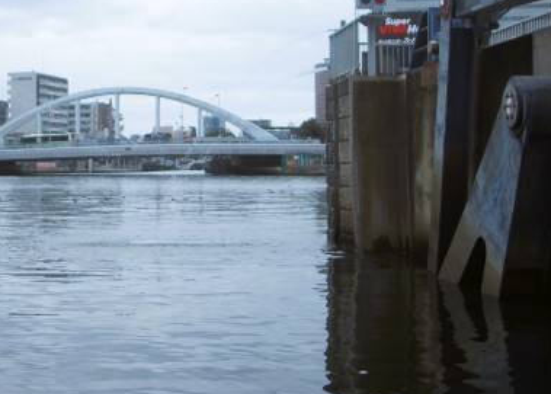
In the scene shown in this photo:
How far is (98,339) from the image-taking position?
1382cm

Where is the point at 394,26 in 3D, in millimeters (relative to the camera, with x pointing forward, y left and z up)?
(38404, -4261, 6115)

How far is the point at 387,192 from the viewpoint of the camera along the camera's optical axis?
86.3 ft

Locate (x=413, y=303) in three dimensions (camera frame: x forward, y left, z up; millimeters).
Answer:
(17864, -2255, -1739)

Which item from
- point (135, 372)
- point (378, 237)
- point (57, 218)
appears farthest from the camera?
point (57, 218)

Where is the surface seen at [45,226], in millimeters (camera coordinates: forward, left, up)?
(39121, 8579, -1103)

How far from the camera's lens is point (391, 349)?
1355 cm

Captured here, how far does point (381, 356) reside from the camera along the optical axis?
13001 millimetres

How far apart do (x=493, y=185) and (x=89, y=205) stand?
141 feet

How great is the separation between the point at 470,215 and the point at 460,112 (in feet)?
8.31

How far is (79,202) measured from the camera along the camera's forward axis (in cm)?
6159

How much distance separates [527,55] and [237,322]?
22.7ft

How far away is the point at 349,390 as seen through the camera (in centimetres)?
1097

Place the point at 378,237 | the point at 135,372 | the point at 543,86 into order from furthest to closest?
1. the point at 378,237
2. the point at 543,86
3. the point at 135,372

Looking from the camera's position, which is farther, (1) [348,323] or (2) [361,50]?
(2) [361,50]

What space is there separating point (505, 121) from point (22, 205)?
4410 cm

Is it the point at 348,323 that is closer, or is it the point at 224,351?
the point at 224,351

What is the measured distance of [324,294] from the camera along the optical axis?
19.2 metres

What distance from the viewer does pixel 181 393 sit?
34.8 ft

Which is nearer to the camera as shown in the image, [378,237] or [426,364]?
[426,364]

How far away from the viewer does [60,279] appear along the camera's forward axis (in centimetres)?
2118

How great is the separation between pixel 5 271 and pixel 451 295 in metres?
9.79

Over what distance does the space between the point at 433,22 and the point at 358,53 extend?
6097 mm
